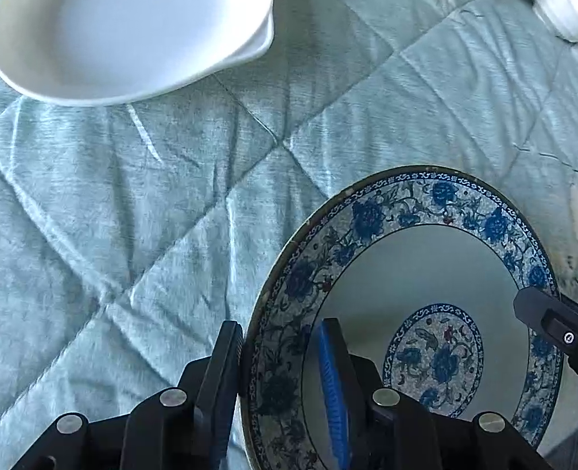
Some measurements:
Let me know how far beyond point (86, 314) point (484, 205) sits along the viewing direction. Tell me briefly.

Point (484, 205) is 0.9 in farther back.

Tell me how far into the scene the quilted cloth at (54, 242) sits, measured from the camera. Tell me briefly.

4.8 in from the camera.

